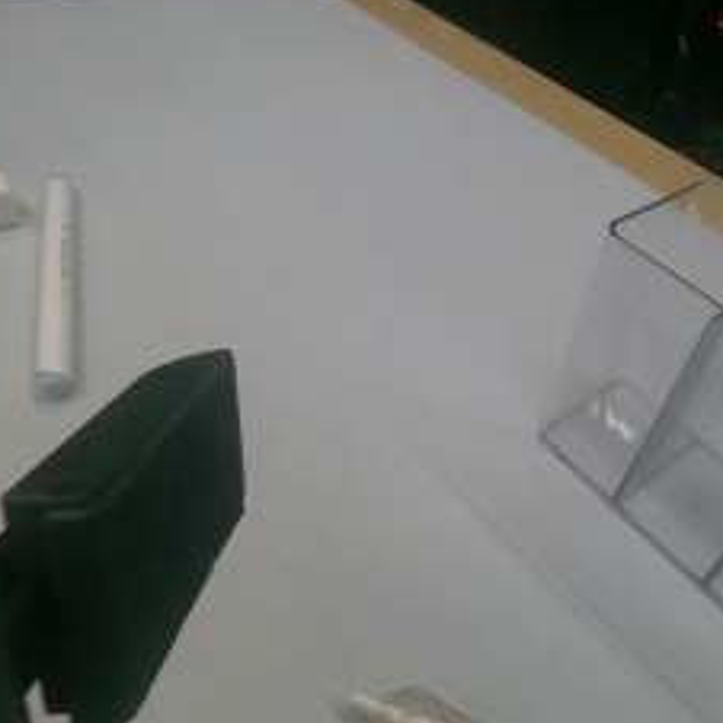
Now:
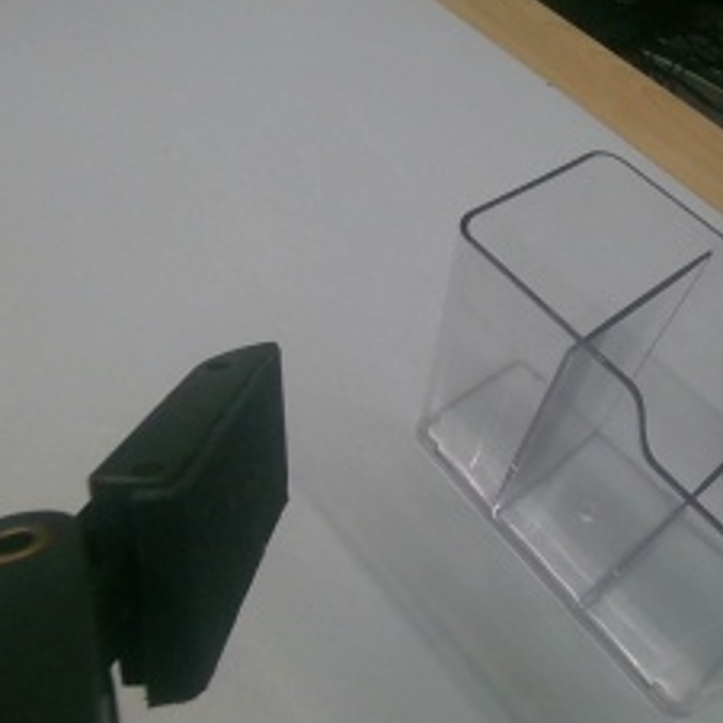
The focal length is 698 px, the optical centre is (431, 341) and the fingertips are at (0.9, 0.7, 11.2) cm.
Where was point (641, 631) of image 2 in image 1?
out of view
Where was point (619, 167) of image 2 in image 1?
out of view
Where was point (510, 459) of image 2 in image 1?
[629, 458]
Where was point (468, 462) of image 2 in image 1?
[585, 462]
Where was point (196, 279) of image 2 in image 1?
[331, 309]
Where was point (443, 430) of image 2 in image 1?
[561, 435]
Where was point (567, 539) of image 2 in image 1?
[682, 525]
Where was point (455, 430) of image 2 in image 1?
[572, 436]
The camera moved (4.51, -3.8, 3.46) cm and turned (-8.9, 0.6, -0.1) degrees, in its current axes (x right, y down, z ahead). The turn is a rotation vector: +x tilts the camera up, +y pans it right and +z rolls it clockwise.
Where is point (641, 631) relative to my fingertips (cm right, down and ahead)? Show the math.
Match in image 1: out of view, so can't triangulate
Depth by eye ~ 20.8 cm
Right of the camera = (x - centre x) * depth / focal length = (641 - 431) * 20.8 / 698 = 6.3 cm
Down from the camera = (y - centre y) * depth / focal length = (631 - 341) * 20.8 / 698 = 8.6 cm
From the fingertips = (right, down, depth) - fingertips = (6.3, 8.6, 20.8) - (0.9, 0.7, 11.2) = (5.4, 7.9, 9.6) cm
Between the fingers? no
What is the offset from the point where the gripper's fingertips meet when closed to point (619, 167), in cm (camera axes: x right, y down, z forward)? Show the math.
Match in image 1: out of view, so can't triangulate
Depth by eye ~ 19.6 cm
Right of the camera = (x - centre x) * depth / focal length = (619 - 431) * 19.6 / 698 = 5.3 cm
Down from the camera = (y - centre y) * depth / focal length = (167 - 341) * 19.6 / 698 = -4.9 cm
From the fingertips = (right, down, depth) - fingertips = (5.3, -4.9, 19.6) - (0.9, 0.7, 11.2) = (4.4, -5.6, 8.4) cm
Between the fingers? no
